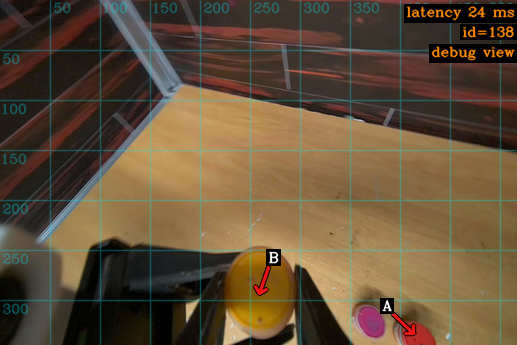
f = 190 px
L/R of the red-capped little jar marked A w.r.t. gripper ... Right.
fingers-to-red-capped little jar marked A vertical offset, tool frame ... 0.174 m down.
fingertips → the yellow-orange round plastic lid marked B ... 0.010 m.
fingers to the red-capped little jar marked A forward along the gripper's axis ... 0.063 m.
